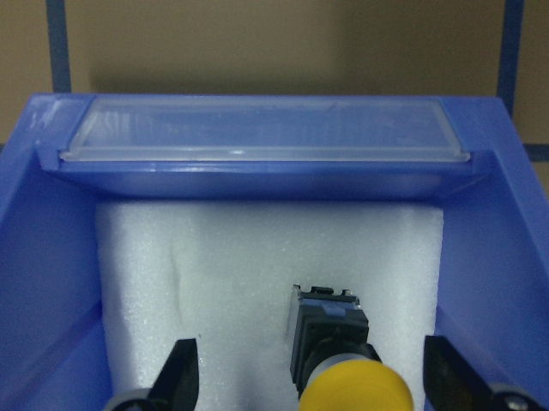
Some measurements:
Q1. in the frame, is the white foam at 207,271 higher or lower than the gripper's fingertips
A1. Higher

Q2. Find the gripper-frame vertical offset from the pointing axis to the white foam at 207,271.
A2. 20 mm up

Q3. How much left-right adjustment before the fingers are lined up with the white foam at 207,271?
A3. 48 mm left

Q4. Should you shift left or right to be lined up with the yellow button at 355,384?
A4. Right

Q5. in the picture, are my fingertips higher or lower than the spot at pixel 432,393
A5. Higher

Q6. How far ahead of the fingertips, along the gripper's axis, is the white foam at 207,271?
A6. Approx. 42 mm

